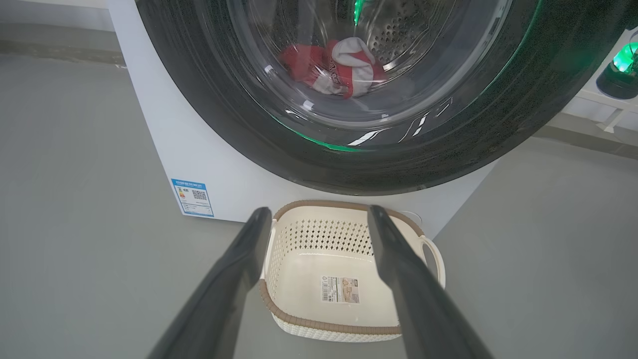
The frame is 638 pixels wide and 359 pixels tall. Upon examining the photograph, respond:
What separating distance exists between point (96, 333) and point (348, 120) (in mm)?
549

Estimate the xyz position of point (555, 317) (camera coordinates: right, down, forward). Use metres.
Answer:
(0.543, 0.285, 0.533)

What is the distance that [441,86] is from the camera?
33.4 centimetres

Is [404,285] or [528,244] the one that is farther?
[528,244]

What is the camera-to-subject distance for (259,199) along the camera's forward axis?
0.502 metres

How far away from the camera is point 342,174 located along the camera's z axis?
0.387m

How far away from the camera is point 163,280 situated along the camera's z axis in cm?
46.9

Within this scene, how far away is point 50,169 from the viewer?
2.029 feet

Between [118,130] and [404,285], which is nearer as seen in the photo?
[404,285]

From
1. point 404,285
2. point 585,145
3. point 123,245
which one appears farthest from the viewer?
point 585,145

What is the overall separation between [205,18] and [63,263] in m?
0.546

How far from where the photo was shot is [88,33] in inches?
42.32

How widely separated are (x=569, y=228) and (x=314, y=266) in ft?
2.804

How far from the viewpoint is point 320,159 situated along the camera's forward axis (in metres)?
0.372

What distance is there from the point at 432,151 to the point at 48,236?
777mm

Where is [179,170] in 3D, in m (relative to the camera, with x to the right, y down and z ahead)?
(-0.265, -0.044, 0.455)

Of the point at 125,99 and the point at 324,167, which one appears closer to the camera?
the point at 324,167

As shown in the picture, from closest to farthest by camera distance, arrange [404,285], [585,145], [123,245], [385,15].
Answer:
[404,285] < [385,15] < [123,245] < [585,145]

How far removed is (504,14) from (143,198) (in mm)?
761

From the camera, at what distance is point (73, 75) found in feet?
3.213

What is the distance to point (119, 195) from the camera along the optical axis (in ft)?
1.945

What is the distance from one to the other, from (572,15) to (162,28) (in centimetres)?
43.8

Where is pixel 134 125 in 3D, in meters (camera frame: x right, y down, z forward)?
(-0.619, -0.228, 0.790)
